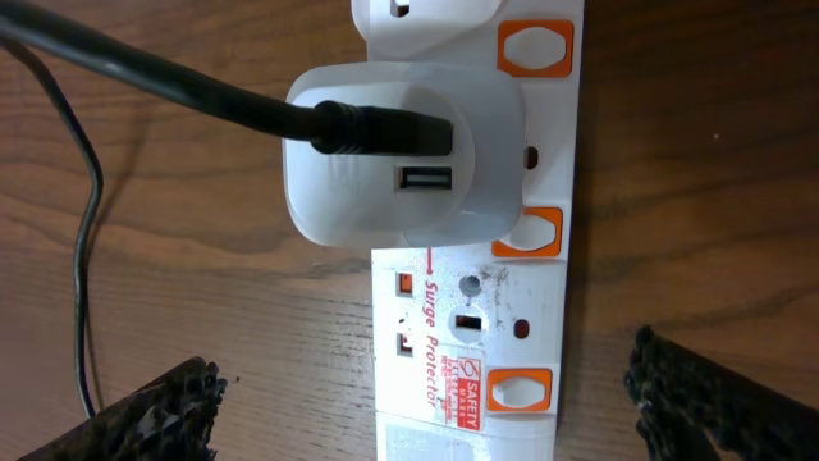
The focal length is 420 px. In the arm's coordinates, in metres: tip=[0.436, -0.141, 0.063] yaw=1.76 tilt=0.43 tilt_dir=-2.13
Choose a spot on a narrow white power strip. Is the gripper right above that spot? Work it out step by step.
Narrow white power strip: at (467, 300)
Going straight down, the gripper lands at: (451, 314)
Error right in the picture ≈ 0.006 m
Error up in the picture ≈ 0.006 m
Picture right, in the arm's axes = (cos(yaw), sin(yaw)) = (cos(1.76), sin(1.76)) = (-0.188, 0.982)
Picture up, in the arm's axes = (-sin(yaw), cos(yaw)) = (-0.982, -0.188)
Move = error right × picture right + error up × picture up = 0.006 × (-0.188, 0.982) + 0.006 × (-0.982, -0.188) = (-0.007, 0.005) m
New position = tip + move = (0.436, -0.141) + (-0.007, 0.005) = (0.429, -0.136) m
Distance to move = √((-0.007)² + 0.005²) = 0.009 m
Lined up (within 0.02 m)? 0.009 < 0.02, so yes
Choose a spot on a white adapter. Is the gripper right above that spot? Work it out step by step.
White adapter: at (388, 200)
Going straight down, the gripper lands at: (451, 314)
Error right in the picture ≈ -0.009 m
Error up in the picture ≈ 0.040 m
Picture right, in the arm's axes = (cos(yaw), sin(yaw)) = (cos(1.76), sin(1.76)) = (-0.188, 0.982)
Picture up, in the arm's axes = (-sin(yaw), cos(yaw)) = (-0.982, -0.188)
Move = error right × picture right + error up × picture up = -0.009 × (-0.188, 0.982) + 0.040 × (-0.982, -0.188) = (-0.038, -0.016) m
New position = tip + move = (0.436, -0.141) + (-0.038, -0.016) = (0.398, -0.157) m
Distance to move = √((-0.038)² + (-0.016)²) = 0.041 m
Lined up (within 0.02 m)? 0.041 ≥ 0.02, so no
